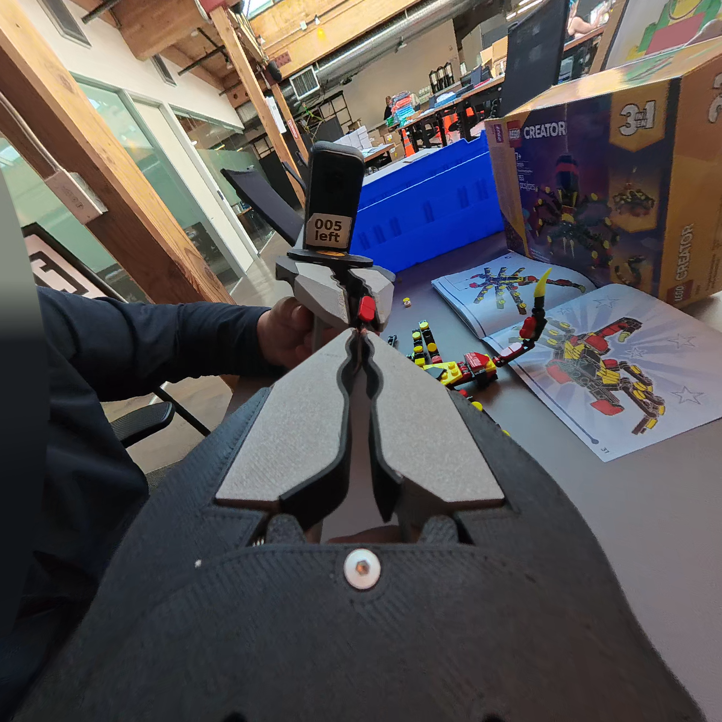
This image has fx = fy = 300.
Camera distance of the blue bin seen at <422, 207>? Give it in cm. A rough figure will do. Say it as you would aloud.
Forty centimetres.

Who's farther from the camera here, the spot at <213, 368> or the spot at <170, 433>?
The spot at <170, 433>.

Work out how far the spot at <101, 224> is from the camera's viewpoint. Give it in cm. A rough figure will do. Say it as you would aloud.
Ninety-one centimetres.

Hey, which is nearer the camera, the spot at <335, 620> or the spot at <194, 14>?
The spot at <335, 620>.

Is the spot at <701, 619> or the spot at <60, 0> the nearer one?
The spot at <701, 619>.

